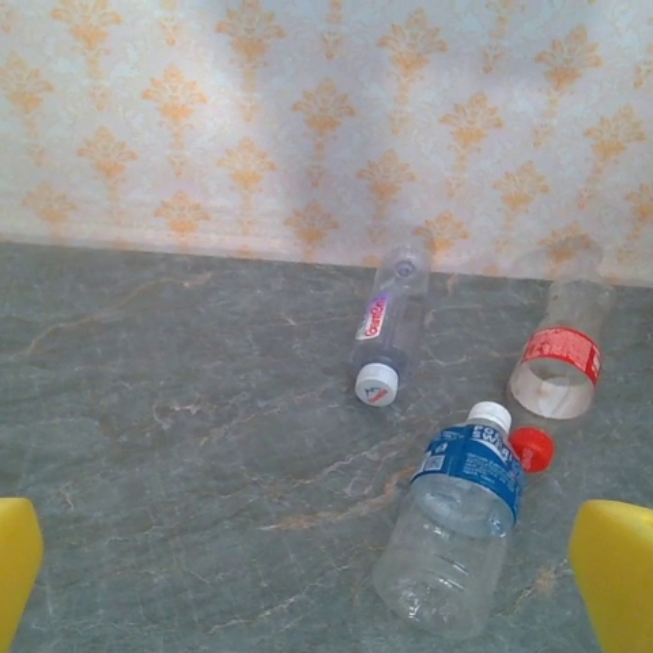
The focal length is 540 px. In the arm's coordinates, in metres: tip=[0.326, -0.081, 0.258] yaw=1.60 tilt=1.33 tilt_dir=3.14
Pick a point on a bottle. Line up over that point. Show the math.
Bottle: at (438, 565)
Spot straight below the gripper: below the picture
Gap right in the picture ≈ 0.097 m
Gap up in the picture ≈ 0.094 m
Picture right, in the arm's axes = (cos(yaw), sin(yaw)) = (cos(1.60), sin(1.60)) = (-0.029, 1.000)
Picture up, in the arm's axes = (-sin(yaw), cos(yaw)) = (-1.000, -0.029)
Move = gap right × picture right + gap up × picture up = 0.097 × (-0.029, 1.000) + 0.094 × (-1.000, -0.029) = (-0.097, 0.094) m
New position = tip + move = (0.326, -0.081) + (-0.097, 0.094) = (0.229, 0.013) m
Length of the move = √((-0.097)² + 0.094²) = 0.135 m
Lined up already (within 0.02 m)? 0.135 ≥ 0.02, so no
